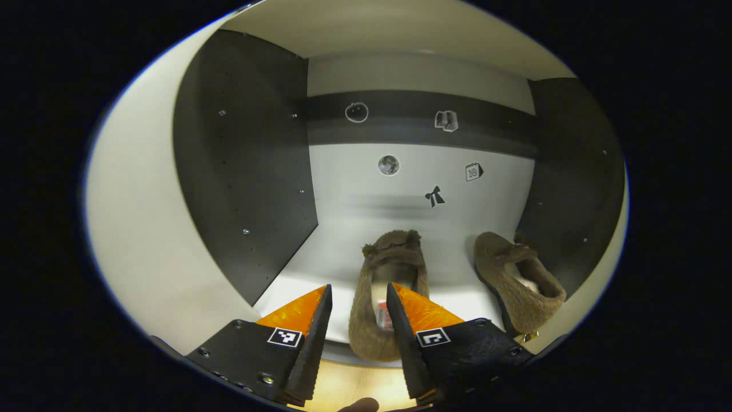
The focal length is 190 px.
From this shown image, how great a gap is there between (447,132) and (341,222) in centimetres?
30.8

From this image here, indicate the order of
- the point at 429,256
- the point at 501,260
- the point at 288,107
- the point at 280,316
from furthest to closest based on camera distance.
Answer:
1. the point at 429,256
2. the point at 288,107
3. the point at 501,260
4. the point at 280,316

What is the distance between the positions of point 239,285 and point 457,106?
465mm

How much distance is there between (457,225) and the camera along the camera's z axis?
36.8 centimetres

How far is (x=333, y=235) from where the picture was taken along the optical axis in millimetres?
386

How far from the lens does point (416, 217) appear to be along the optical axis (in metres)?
0.375

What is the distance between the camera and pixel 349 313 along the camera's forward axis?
20.3 cm

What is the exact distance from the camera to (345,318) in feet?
0.638

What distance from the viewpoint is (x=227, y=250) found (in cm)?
15.2

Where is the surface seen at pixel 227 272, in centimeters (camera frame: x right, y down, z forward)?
(-15.1, 7.9, 14.7)

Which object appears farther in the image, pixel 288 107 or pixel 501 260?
pixel 288 107

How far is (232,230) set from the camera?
16.4 centimetres

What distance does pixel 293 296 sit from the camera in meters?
0.224

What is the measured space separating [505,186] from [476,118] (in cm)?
17.6

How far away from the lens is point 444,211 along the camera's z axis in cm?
35.8

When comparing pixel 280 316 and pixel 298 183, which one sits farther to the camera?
pixel 298 183

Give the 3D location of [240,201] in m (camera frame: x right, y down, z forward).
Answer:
(-0.145, -0.010, 0.177)

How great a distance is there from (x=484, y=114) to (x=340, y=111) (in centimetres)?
28.1

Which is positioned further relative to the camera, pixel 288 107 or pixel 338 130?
pixel 338 130

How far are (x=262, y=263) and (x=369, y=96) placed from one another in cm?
36.0

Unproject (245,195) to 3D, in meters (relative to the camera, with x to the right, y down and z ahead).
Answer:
(-0.144, -0.018, 0.185)

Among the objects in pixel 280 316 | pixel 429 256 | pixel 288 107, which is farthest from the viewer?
pixel 429 256

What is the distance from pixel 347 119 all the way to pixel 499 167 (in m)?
0.323
